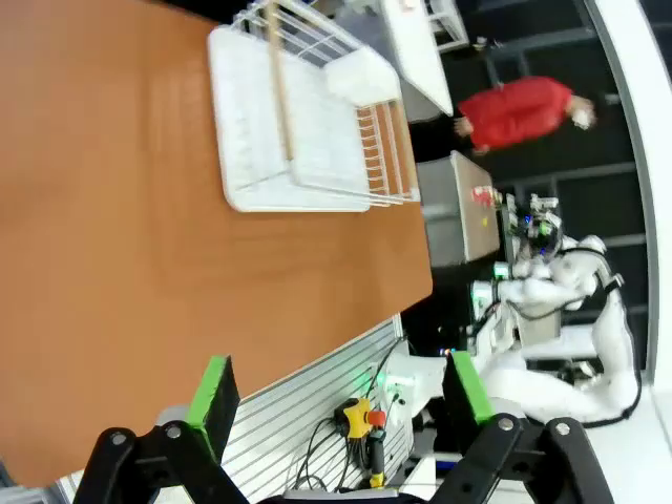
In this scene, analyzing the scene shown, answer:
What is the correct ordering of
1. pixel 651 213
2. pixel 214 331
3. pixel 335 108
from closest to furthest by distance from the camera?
pixel 214 331
pixel 335 108
pixel 651 213

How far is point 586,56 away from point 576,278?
4.446 meters

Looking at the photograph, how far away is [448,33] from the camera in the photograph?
4.233 meters

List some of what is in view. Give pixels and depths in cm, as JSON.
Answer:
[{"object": "table", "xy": [127, 242], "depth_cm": 38.9}, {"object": "white dish rack", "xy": [306, 147], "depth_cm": 69.7}]

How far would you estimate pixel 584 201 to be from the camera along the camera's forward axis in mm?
3892

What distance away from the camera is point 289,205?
63.7 centimetres

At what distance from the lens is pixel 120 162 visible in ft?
1.270

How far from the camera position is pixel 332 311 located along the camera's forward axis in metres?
0.718

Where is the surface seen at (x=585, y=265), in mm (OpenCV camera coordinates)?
(669, 20, 867)

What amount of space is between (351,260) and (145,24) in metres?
0.586

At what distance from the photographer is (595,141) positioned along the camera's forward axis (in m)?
3.675

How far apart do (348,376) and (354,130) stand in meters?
0.592

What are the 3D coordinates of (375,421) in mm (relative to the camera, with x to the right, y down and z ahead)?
(93, 383, 832)

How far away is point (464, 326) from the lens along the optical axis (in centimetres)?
204.0

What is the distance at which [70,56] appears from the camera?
325mm

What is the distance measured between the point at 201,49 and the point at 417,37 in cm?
123.0

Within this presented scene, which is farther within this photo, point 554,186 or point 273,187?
point 554,186

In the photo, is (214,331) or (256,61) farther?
(256,61)
